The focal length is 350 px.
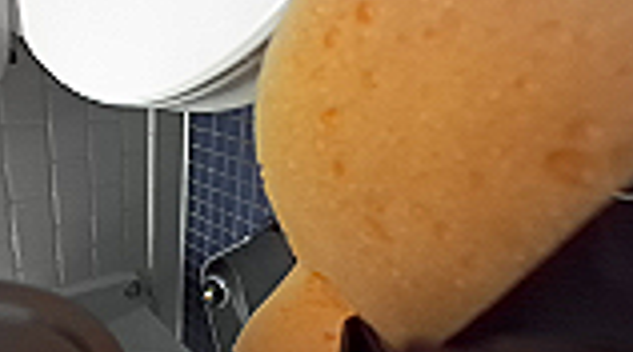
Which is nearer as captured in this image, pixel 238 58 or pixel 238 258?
pixel 238 58

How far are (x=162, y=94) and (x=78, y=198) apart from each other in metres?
0.66

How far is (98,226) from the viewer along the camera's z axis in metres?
0.87

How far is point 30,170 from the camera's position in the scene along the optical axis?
72.2cm

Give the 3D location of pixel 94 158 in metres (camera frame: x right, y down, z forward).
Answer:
(-0.532, -0.043, 0.820)

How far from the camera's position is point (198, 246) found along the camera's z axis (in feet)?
3.36

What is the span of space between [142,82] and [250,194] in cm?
56.0

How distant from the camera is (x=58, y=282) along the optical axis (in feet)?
2.71

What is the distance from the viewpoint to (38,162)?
731 mm

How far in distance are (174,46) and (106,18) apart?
11.2 centimetres

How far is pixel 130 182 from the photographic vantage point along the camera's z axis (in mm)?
906

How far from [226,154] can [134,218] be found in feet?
1.05

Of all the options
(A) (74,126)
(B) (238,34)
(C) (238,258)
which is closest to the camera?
(B) (238,34)

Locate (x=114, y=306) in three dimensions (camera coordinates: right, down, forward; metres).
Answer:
(-0.552, 0.356, 0.933)

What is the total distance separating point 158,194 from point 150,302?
0.35 m

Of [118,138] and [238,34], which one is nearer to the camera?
[238,34]

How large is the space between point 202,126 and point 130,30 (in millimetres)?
600

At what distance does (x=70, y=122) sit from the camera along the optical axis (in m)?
0.76

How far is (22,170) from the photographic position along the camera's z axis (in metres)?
0.71

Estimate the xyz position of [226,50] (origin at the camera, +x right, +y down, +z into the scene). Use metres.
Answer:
(-0.075, -0.105, 0.288)

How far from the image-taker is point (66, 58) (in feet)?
1.27

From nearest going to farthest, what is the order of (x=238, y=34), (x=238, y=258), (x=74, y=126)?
1. (x=238, y=34)
2. (x=238, y=258)
3. (x=74, y=126)

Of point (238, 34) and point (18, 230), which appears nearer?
point (238, 34)
